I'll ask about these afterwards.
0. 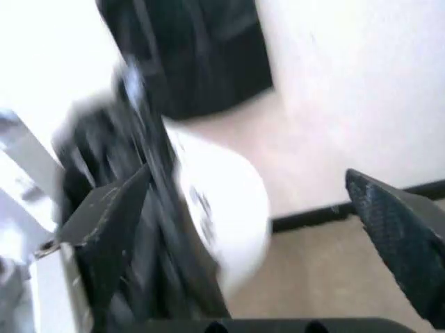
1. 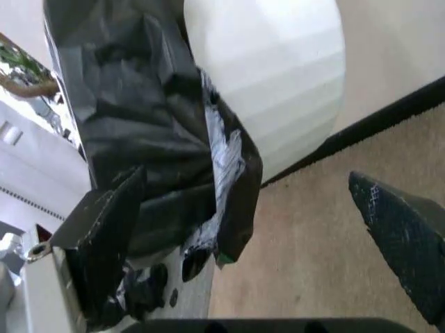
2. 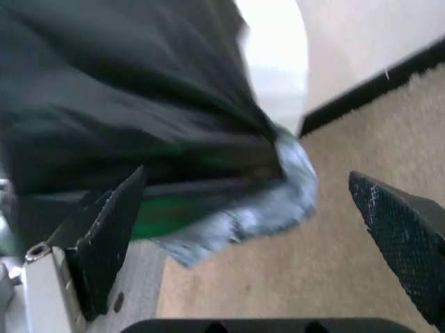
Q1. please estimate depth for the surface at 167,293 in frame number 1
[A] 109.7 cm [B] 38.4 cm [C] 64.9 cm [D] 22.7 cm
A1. [A] 109.7 cm

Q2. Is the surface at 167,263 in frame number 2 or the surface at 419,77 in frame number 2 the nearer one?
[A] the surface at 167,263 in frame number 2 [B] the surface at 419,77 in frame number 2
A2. [B] the surface at 419,77 in frame number 2

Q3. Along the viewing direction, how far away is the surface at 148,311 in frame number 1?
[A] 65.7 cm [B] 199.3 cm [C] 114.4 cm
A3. [C] 114.4 cm

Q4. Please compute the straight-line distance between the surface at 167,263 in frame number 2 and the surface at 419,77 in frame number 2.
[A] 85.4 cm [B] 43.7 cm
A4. [A] 85.4 cm

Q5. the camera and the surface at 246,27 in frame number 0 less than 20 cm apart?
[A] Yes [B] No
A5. [B] No

